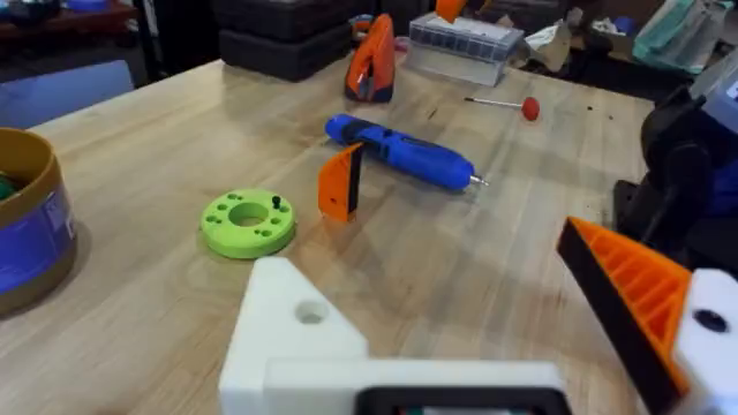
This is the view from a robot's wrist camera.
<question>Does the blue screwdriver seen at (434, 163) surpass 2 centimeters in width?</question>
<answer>yes</answer>
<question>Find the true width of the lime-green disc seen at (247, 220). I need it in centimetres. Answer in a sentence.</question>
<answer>It measures about 8.8 centimeters.</answer>
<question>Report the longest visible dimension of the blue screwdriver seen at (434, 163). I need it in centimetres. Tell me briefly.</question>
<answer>Best guess, 22.5 centimeters.</answer>
